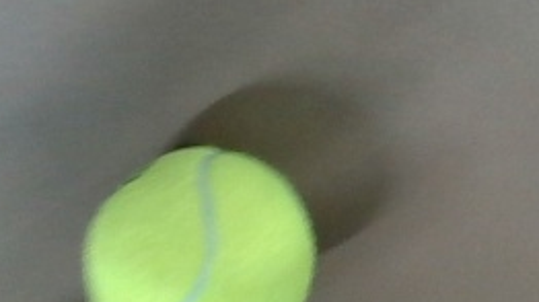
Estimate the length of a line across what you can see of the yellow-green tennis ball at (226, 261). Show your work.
Actual size ≈ 6.8 cm
Endpoints: (85, 261), (315, 261)
Size in the image = 315 - 85 = 230 px
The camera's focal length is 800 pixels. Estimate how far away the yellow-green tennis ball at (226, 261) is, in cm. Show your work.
Distance from the camera = focal length × actual size / size in the image = 800 × 6.8 / 230 = 23.7 cm
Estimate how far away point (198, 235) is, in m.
0.220
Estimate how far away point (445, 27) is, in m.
0.251
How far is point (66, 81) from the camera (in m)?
0.262
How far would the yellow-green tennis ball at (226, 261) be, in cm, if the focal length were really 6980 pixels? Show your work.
Distance from the camera = focal length × actual size / size in the image = 6980 × 6.8 / 230 = 206.4 cm
